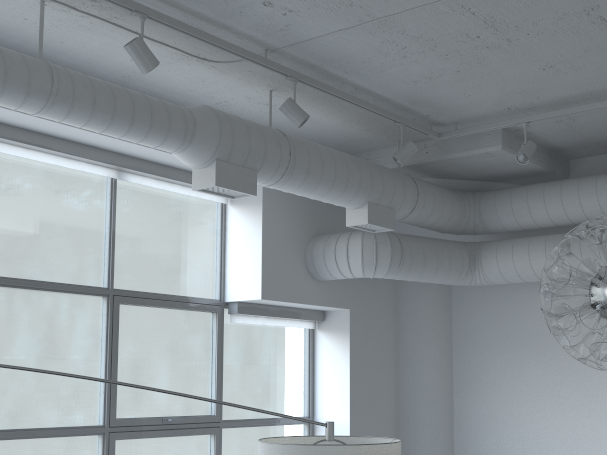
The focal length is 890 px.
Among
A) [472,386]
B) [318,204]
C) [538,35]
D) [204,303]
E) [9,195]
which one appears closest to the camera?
[538,35]

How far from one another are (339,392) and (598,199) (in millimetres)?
2189

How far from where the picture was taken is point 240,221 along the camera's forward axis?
5756 mm

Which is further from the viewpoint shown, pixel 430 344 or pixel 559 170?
pixel 430 344

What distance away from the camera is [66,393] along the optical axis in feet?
74.5

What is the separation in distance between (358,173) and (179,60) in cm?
129

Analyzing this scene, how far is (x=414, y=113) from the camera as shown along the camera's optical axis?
5.28 metres

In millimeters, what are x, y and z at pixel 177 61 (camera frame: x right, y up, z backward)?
(-625, 823, -4480)

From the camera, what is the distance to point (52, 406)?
2243 centimetres

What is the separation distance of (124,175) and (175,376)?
70.3ft

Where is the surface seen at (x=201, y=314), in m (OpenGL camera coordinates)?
(-3.08, -2.63, -26.76)

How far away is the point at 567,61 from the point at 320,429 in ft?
10.4

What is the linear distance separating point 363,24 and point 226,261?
2.25 metres

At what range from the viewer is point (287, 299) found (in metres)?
5.74

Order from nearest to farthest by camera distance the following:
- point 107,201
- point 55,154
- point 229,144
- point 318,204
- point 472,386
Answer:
1. point 229,144
2. point 55,154
3. point 318,204
4. point 472,386
5. point 107,201

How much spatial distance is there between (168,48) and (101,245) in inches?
823

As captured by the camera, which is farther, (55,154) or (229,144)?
(55,154)

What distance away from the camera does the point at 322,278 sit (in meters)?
5.94

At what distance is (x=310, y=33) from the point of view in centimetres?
411

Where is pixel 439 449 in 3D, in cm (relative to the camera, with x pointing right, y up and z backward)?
(101, -165, -649)

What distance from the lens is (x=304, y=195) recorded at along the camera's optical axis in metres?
5.03

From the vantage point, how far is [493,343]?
6479 millimetres

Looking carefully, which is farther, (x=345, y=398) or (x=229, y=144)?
(x=345, y=398)
